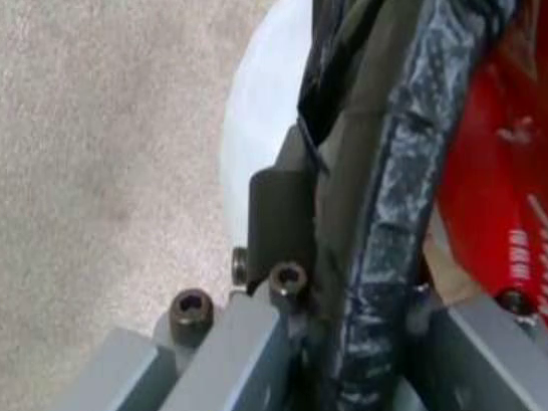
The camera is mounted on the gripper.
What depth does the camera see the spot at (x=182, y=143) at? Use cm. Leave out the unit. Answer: 50.5
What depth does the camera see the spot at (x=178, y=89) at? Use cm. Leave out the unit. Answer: 50.0
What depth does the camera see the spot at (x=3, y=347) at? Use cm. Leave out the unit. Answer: 40.5
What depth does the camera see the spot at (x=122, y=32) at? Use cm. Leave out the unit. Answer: 46.2
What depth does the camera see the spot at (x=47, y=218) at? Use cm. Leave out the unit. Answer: 42.6
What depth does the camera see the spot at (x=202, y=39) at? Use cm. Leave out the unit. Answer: 51.6
